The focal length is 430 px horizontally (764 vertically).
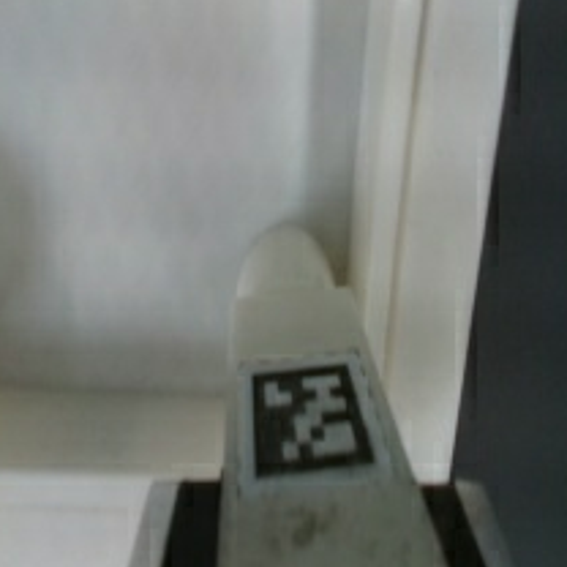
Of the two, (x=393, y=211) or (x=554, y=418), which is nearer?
(x=393, y=211)

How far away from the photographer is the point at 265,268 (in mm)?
126

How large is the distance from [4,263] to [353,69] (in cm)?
11.2

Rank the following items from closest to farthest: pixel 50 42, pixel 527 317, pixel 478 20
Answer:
pixel 478 20, pixel 50 42, pixel 527 317

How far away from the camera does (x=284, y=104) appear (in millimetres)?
128

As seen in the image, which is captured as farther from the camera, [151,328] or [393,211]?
[151,328]

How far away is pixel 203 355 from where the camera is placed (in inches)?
5.67

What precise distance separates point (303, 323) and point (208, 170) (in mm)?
53

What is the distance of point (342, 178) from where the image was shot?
13.4cm

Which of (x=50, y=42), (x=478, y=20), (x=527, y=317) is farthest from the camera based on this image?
(x=527, y=317)

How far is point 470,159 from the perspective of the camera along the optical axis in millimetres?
106

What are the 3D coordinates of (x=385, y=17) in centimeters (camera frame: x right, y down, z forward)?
(2.5, -3.6, 10.5)

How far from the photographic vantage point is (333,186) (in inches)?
5.28

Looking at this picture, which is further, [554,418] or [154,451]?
[554,418]

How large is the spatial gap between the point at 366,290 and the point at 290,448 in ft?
0.163

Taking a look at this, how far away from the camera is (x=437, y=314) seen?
4.52 inches

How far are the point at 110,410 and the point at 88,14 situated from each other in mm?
68

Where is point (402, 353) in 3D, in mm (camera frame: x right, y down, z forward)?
(32, 11, 117)

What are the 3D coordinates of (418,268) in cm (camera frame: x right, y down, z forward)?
(3.5, -0.2, 11.2)

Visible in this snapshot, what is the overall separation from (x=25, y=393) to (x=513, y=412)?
17.0 centimetres

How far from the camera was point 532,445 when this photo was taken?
0.160m

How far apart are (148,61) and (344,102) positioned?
57 mm

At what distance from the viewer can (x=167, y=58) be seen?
124 mm
